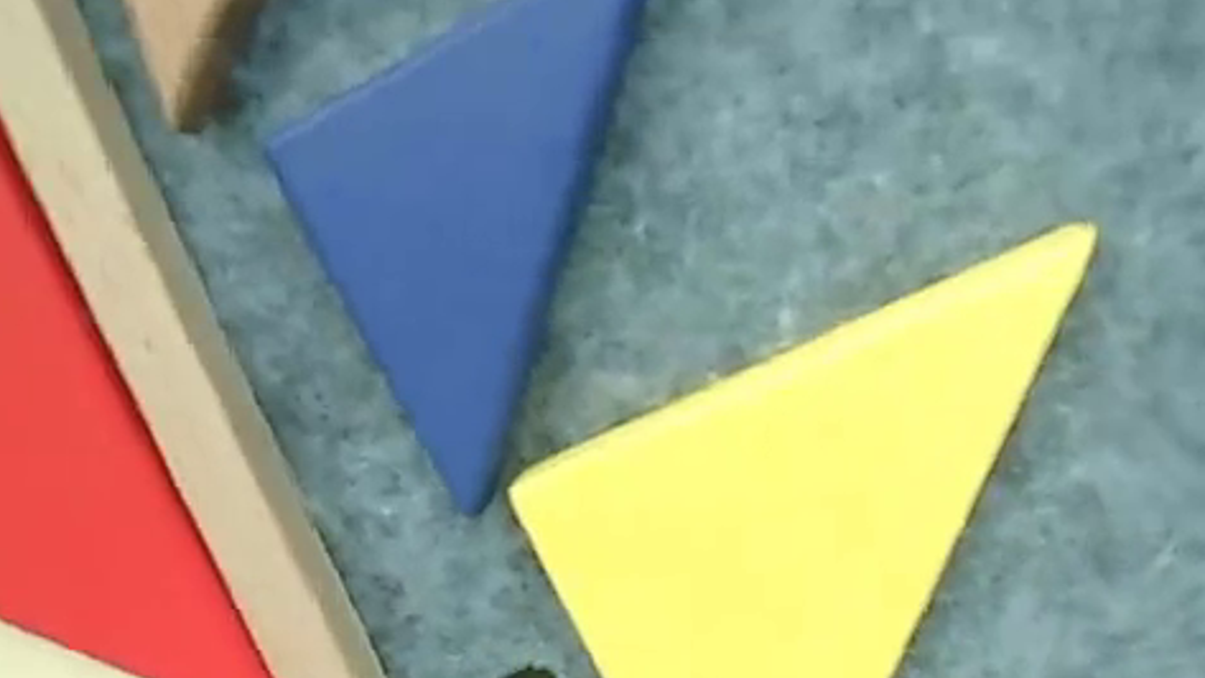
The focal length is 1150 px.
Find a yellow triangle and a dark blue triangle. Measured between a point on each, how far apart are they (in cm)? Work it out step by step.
Yellow triangle: pixel (803, 567), depth: about 13.0 cm
Dark blue triangle: pixel (467, 192), depth: about 12.2 cm
Offset across the image: about 5.5 cm
Depth offset = 13.0 - 12.2 = 0.8 cm
Total distance = sqrt(offset across the image^2 + depth offset^2) = sqrt(5.5^2 + 0.8^2) = 5.6 cm
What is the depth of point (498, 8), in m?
0.12
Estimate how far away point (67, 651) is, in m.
0.15
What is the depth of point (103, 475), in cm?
13.5
